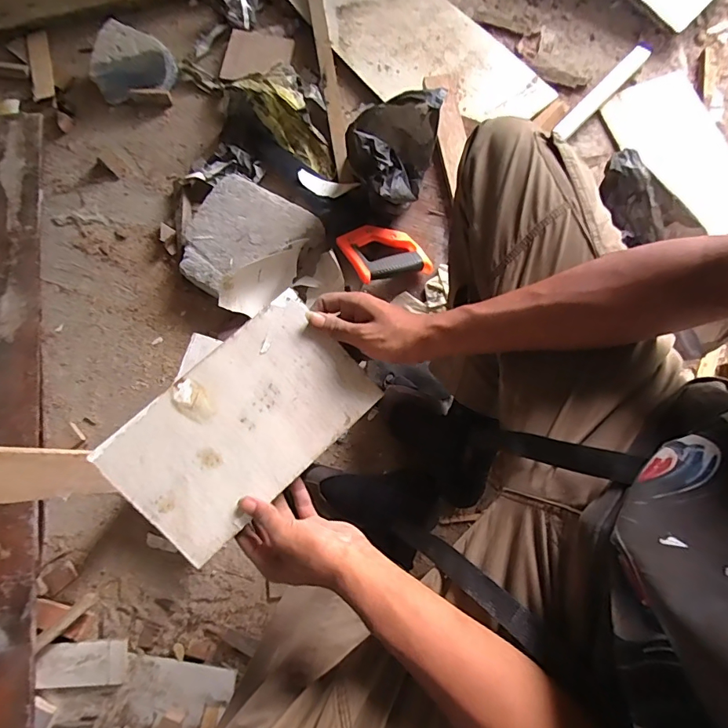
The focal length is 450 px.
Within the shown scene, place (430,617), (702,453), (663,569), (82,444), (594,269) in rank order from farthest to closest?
(82,444)
(594,269)
(430,617)
(702,453)
(663,569)

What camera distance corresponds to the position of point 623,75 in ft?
2.853

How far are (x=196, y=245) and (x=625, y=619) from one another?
0.739 m

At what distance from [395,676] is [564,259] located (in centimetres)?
42.3

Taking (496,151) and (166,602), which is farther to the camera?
(166,602)

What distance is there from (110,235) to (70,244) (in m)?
0.074

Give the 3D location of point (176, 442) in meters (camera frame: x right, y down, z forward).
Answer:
(-0.182, 0.075, 0.432)

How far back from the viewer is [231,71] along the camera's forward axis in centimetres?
86.2

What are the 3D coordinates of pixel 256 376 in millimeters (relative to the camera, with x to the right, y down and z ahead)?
(-109, 13, 450)

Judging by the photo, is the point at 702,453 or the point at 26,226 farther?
the point at 26,226

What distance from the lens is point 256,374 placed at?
450mm

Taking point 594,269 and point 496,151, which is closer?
point 594,269

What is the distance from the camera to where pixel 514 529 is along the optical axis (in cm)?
39.9

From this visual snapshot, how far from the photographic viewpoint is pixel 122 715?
2.134 ft

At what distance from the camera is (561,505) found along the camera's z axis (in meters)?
0.379

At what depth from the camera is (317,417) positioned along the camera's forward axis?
1.505 feet

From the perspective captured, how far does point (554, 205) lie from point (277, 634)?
567 millimetres

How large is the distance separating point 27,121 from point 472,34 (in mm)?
865

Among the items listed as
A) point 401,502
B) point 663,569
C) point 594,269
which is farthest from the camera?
point 401,502

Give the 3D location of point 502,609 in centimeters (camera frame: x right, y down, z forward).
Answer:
(11.6, 20.5, 37.3)

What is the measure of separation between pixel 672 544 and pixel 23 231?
38.82 inches

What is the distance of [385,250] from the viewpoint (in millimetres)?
772

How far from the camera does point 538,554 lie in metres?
0.380
